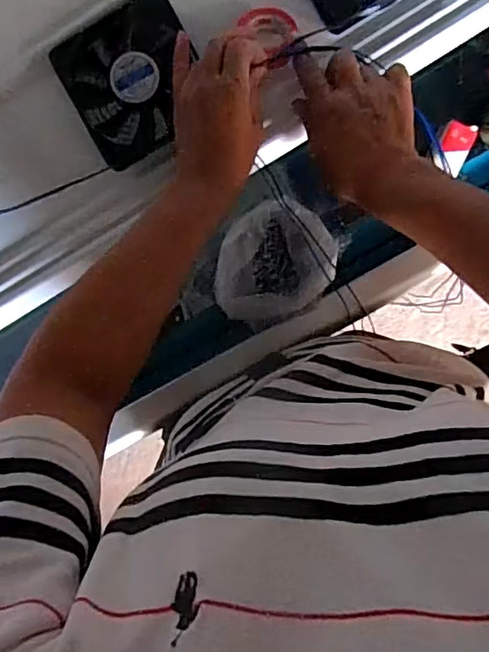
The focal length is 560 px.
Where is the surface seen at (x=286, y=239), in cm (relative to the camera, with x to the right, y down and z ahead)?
(3.9, -8.3, 53.4)

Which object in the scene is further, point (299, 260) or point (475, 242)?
point (299, 260)

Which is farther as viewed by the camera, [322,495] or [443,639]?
[322,495]

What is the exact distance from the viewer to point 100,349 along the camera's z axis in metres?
0.382

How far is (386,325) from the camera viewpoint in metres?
1.402

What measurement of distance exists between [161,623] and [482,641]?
0.108 metres

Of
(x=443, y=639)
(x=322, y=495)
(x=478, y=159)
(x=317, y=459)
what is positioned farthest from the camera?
(x=478, y=159)

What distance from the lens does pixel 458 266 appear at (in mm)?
407

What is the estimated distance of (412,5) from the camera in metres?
0.521

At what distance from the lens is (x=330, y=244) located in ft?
1.739

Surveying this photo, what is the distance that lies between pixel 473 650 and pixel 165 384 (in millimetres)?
400

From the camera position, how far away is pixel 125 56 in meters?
0.489

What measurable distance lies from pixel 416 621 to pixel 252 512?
76mm

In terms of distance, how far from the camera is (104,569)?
236mm

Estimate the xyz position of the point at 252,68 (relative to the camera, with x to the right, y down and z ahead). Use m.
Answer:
(0.006, -0.225, 0.483)

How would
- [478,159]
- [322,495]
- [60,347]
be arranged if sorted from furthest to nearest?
[478,159]
[60,347]
[322,495]

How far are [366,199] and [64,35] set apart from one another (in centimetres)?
31.2

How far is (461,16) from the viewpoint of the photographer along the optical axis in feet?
1.699

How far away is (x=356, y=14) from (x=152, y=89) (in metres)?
0.201

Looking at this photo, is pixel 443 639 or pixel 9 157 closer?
pixel 443 639

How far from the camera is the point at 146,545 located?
9.59 inches

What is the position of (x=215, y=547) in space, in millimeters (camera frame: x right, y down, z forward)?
(-12, 90, 232)

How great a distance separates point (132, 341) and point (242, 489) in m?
0.168
